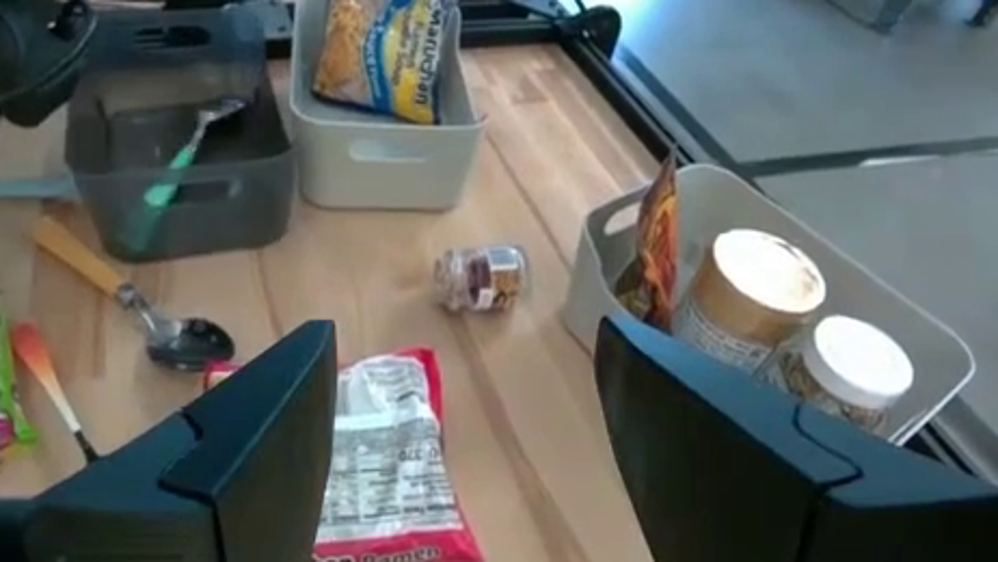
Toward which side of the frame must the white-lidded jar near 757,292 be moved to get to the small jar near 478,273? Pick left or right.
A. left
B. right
A
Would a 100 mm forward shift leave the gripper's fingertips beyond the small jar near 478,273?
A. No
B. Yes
A
